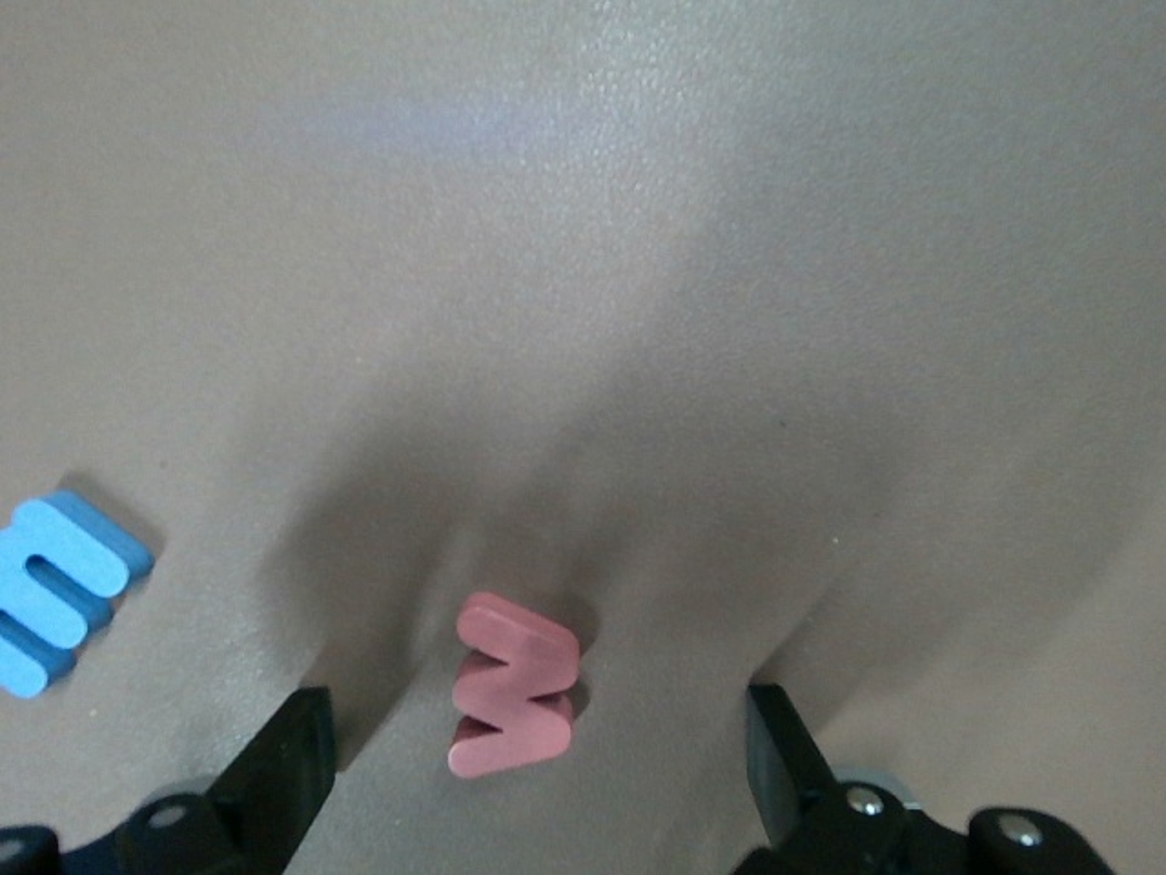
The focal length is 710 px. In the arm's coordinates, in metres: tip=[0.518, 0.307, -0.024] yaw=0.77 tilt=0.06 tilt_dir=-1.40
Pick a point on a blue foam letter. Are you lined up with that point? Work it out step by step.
Blue foam letter: pixel (55, 593)
Where the gripper would land: (540, 697)
Error right in the picture: about -0.090 m
Error up in the picture: about 0.037 m
Picture right, in the arm's axes = (cos(yaw), sin(yaw)) = (cos(0.77), sin(0.77)) = (0.718, 0.696)
Picture up, in the arm's axes = (-sin(yaw), cos(yaw)) = (-0.696, 0.718)
Move = error right * picture right + error up * picture up = -0.090 * (0.718, 0.696) + 0.037 * (-0.696, 0.718) = (-0.090, -0.036) m
Target = tip + move = (0.518, 0.307) + (-0.090, -0.036) = (0.428, 0.271) m
Length of the move = sqrt((-0.090)^2 + (-0.036)^2) = 0.097 m
Lined up (within 0.02 m)? 0.097 >= 0.02, so no
